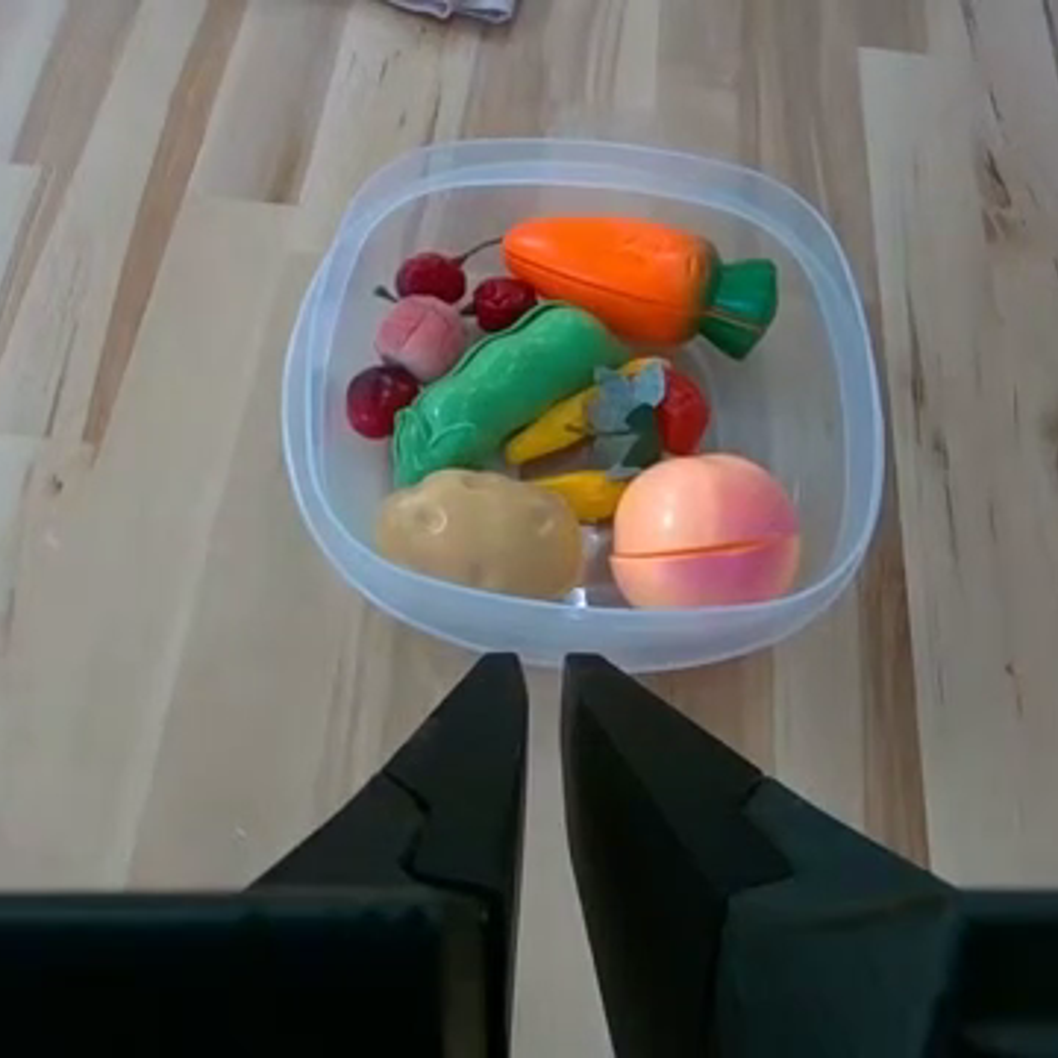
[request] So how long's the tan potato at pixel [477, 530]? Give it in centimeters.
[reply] 6.1cm
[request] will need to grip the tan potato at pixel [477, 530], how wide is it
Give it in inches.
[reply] 1.3in
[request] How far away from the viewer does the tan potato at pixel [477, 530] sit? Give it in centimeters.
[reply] 27.1cm
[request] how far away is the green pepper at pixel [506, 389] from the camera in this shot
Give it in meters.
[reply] 0.293m
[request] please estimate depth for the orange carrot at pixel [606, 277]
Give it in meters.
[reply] 0.306m
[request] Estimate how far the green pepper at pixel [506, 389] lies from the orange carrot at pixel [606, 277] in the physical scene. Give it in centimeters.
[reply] 5.2cm
